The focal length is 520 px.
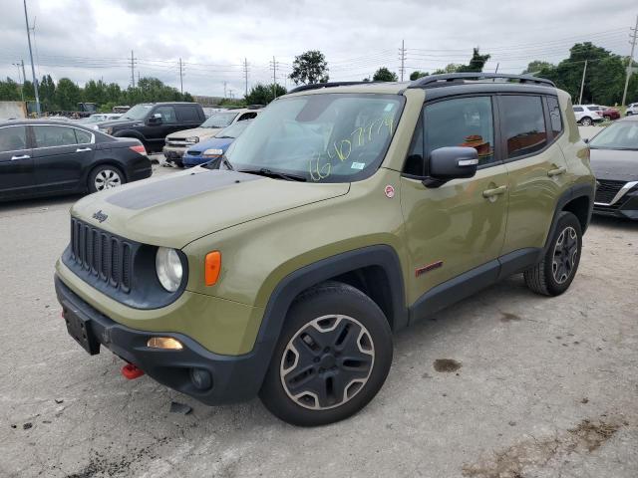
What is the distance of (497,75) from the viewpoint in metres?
3.98

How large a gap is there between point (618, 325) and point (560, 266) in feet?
2.32

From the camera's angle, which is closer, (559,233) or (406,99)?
(406,99)

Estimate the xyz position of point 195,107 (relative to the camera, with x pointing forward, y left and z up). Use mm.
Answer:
(16906, 4033, 4327)

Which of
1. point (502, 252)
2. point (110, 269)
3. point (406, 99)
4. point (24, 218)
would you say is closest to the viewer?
point (110, 269)

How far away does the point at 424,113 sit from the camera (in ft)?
10.5

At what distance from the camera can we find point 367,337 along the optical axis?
2773mm

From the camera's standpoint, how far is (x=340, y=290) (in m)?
2.68

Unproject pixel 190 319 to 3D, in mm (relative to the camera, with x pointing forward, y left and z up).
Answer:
(2283, 567, -355)

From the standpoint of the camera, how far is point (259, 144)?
11.9 ft

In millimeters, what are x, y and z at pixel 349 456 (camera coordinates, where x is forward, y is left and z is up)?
(2557, -151, -1079)

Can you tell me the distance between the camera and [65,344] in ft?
12.6

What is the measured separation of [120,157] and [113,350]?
803 centimetres

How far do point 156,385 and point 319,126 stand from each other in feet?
6.39

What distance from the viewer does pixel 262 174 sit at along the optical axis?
3225 mm

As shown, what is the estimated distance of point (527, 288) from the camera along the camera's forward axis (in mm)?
4770

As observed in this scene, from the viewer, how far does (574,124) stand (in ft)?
15.2

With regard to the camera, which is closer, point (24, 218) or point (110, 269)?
point (110, 269)

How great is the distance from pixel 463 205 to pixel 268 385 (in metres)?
1.69

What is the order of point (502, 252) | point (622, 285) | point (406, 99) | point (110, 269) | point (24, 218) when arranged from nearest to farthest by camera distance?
point (110, 269)
point (406, 99)
point (502, 252)
point (622, 285)
point (24, 218)

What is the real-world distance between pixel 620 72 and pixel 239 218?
93974 millimetres

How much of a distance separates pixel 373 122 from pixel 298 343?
56.3 inches

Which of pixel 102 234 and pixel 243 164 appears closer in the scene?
pixel 102 234
